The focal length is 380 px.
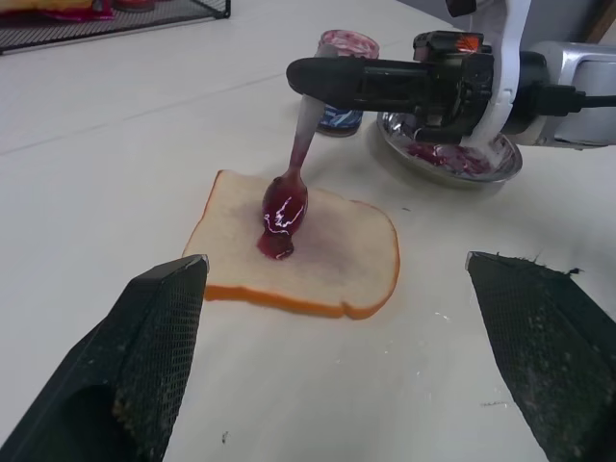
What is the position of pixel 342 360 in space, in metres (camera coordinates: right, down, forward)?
(0.019, 0.067, 0.205)

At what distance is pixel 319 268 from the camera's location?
0.776 feet

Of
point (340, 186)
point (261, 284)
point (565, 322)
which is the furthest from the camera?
point (340, 186)

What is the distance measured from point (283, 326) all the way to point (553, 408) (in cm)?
15.5

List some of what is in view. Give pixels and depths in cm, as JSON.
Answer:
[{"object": "slim silvery metal spoon", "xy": [295, 164], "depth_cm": 23.9}, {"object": "pale square bread slice", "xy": [337, 261], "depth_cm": 24.3}, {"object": "round shallow steel dish", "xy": [482, 166], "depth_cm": 35.6}]

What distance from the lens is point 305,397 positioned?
187 mm

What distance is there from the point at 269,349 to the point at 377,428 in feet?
0.216

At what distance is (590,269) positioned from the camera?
29.0 centimetres

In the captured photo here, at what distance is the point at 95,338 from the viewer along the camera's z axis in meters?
0.062

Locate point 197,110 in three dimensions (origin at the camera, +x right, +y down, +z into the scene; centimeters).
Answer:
(-10.0, -11.6, 35.0)

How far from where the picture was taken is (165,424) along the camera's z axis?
0.071 m

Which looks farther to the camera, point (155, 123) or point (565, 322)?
point (155, 123)

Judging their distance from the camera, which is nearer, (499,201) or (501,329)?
(501,329)

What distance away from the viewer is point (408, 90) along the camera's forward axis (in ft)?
0.674

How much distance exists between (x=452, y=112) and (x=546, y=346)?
0.546ft

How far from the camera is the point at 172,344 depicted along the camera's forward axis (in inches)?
3.02

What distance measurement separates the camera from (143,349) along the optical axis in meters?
0.064
